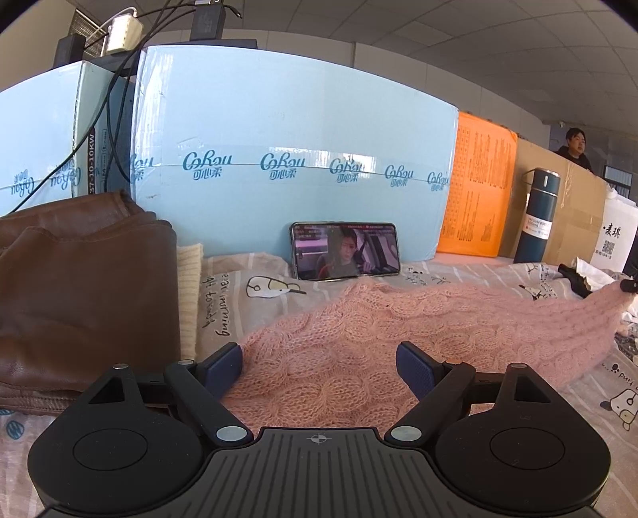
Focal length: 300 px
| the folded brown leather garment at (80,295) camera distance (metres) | 0.15 |
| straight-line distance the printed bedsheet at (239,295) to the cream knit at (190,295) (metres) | 0.06 |
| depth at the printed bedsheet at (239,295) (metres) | 0.28 |
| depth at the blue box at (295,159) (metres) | 0.34 |
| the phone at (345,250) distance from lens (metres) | 0.39 |
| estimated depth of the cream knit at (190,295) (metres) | 0.23 |
